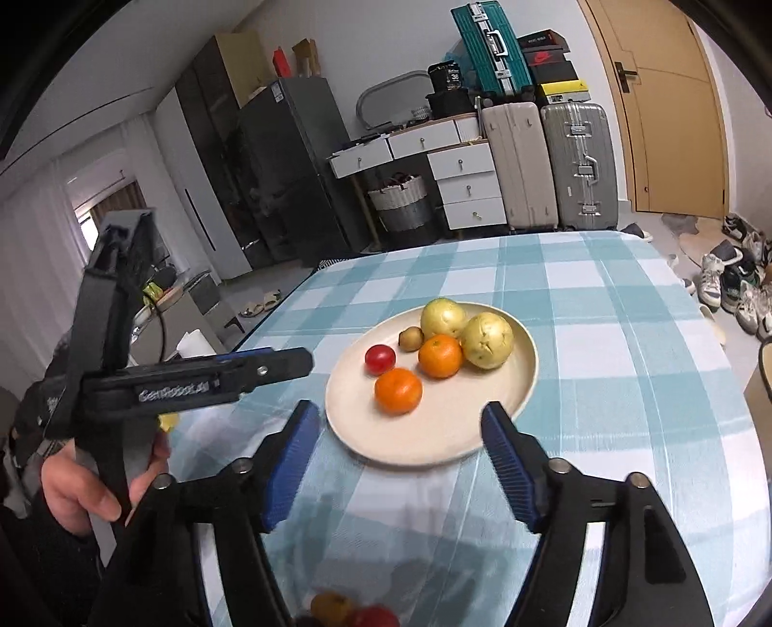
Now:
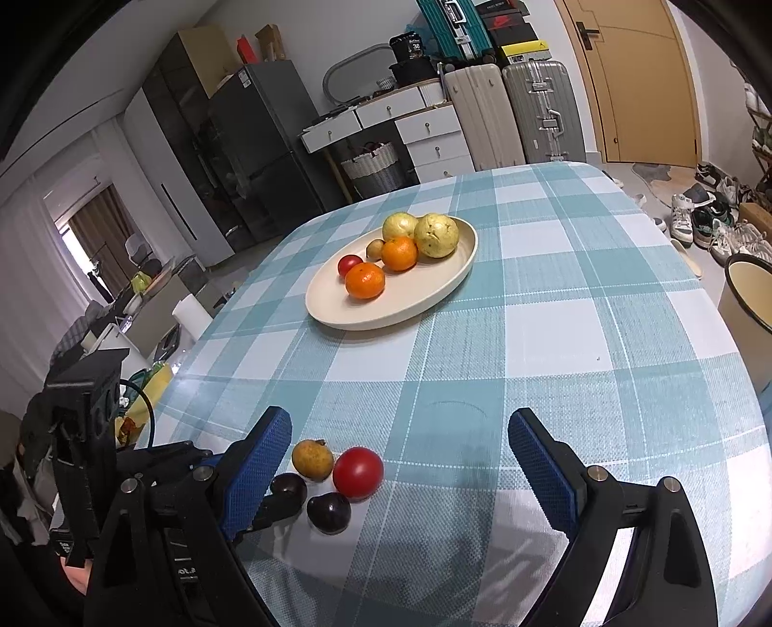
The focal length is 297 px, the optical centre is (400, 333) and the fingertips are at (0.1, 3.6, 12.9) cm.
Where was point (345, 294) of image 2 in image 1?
[372, 395]
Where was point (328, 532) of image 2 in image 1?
out of view
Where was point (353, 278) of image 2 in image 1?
[386, 389]
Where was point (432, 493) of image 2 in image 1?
out of view
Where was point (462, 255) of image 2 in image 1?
[514, 366]
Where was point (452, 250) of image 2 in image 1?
[504, 360]
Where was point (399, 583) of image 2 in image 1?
out of view
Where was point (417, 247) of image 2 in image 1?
[463, 353]
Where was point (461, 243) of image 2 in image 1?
[514, 351]
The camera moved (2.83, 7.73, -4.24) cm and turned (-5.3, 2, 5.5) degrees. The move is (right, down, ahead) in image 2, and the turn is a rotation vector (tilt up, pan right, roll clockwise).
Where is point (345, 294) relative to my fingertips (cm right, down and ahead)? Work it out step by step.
In image 1: (372, 395)
Lens distortion: small
Corrected for the turn = (372, 395) rotated by (5.3, -2, -5.5) degrees = (367, 370)
Parallax in y = 370 - 294 = 76 px
Pixels from centre = 370 - 333 = 37 px
Depth = (focal length * move down - pixels from centre * move ahead) / parallax = (297 * 7.73 - 37 * (-4.24)) / 76 = (2295.81 - (-156.88)) / 76 = 2452.69 / 76 = 32.3 cm
Right of the camera ≈ -6.1 cm
Down from the camera ≈ -4.4 cm
From the fingertips = (right, down, depth) - fingertips = (-6.1, -4.4, 32.3) - (0.1, 3.6, 12.9) = (-6.2, -8.0, 19.4) cm
Would the fingertips close on that exact spot? no
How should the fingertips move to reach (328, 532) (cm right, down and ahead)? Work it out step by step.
In image 1: out of view, so can't triangulate
Depth ≈ 13.5 cm
Right of the camera ≈ -4.0 cm
Down from the camera ≈ 11.1 cm
From the fingertips = (right, down, depth) - fingertips = (-4.0, 11.1, 13.5) - (0.1, 3.6, 12.9) = (-4.1, 7.5, 0.6) cm
Would the fingertips close on that exact spot? no
